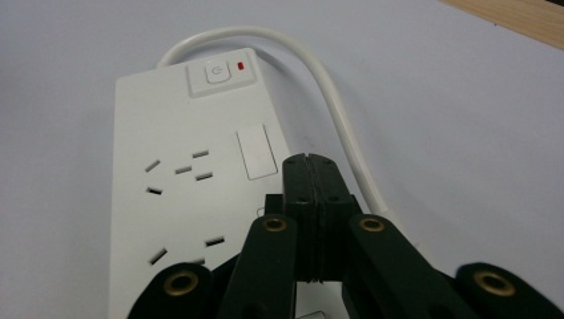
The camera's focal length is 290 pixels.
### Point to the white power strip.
193,165

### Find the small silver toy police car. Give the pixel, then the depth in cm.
I can't find the small silver toy police car in this picture.

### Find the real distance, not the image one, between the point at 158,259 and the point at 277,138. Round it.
7 cm.

